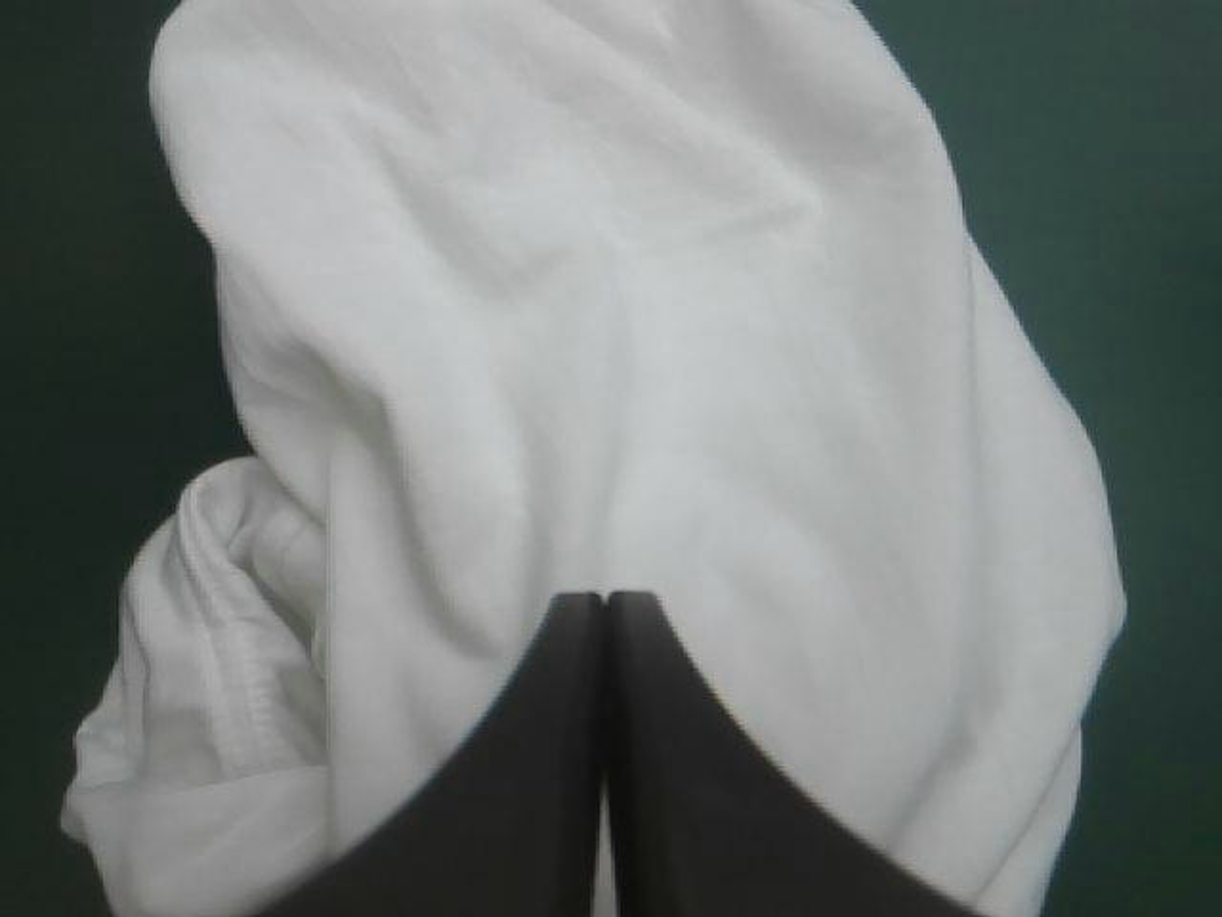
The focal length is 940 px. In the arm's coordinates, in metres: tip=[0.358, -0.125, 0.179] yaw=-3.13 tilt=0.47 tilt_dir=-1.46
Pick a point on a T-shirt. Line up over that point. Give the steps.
T-shirt: at (629, 325)
Where the gripper would land: (633, 593)
Gap right in the image: about 0.002 m
Gap up in the image: about 0.058 m
Image right, in the arm's axes = (cos(yaw), sin(yaw)) = (cos(-3.13), sin(-3.13)) = (-1.000, -0.012)
Image up, in the arm's axes = (-sin(yaw), cos(yaw)) = (0.012, -1.000)
Move = gap right * image right + gap up * image up = 0.002 * (-1.000, -0.012) + 0.058 * (0.012, -1.000) = (-0.001, -0.058) m
Target = tip + move = (0.358, -0.125) + (-0.001, -0.058) = (0.357, -0.183) m
Distance to move = sqrt((-0.001)^2 + (-0.058)^2) = 0.058 m
Already lined up (within 0.02 m)? 0.058 >= 0.02, so no
